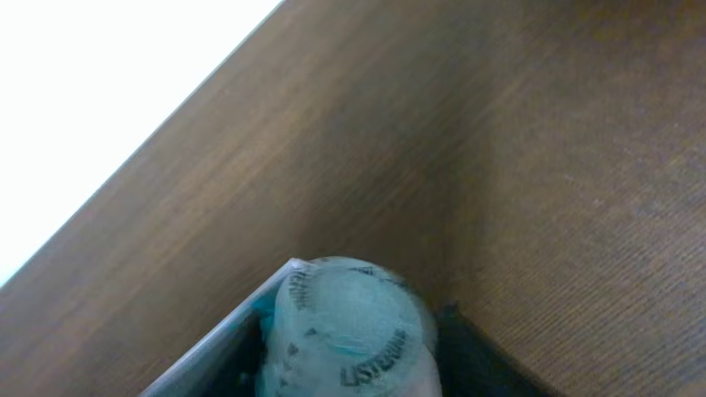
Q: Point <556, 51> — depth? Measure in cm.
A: The depth is 20.7 cm.
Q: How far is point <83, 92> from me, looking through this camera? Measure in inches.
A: It's roughly 12.2 in from the lens.
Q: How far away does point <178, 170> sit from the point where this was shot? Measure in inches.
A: Roughly 12.7 in from the viewpoint.
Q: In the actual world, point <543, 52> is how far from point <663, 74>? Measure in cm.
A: Approximately 5.9 cm.
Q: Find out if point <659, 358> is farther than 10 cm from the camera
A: Yes
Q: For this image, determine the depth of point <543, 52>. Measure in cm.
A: Roughly 21.1 cm from the viewpoint.
